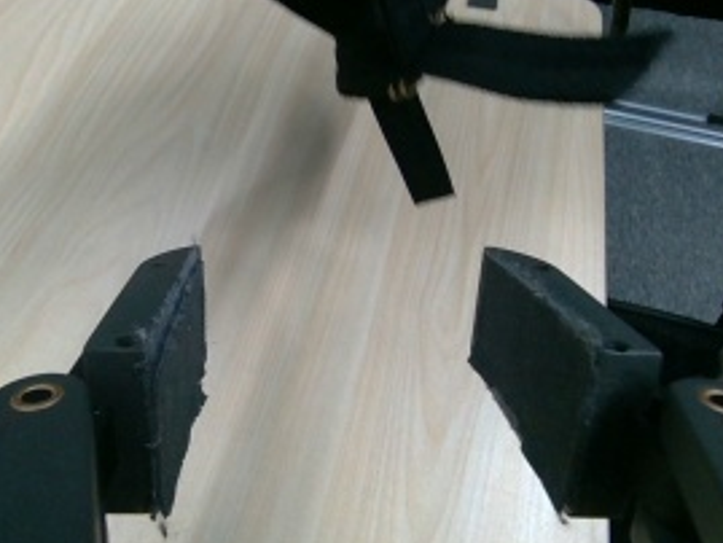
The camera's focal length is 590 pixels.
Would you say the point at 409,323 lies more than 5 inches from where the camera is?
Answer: yes
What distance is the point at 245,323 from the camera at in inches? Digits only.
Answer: 10.6
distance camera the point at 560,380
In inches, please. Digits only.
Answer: 3.2
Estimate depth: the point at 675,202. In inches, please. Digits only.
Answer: 50.5
